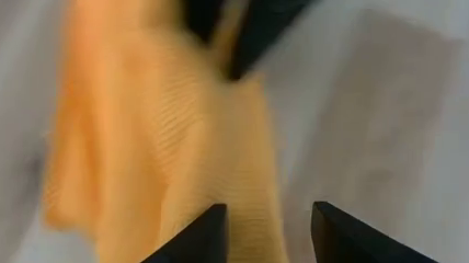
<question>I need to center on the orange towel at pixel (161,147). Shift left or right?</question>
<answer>left</answer>
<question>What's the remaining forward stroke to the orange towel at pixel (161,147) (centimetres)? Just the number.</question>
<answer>2.1</answer>
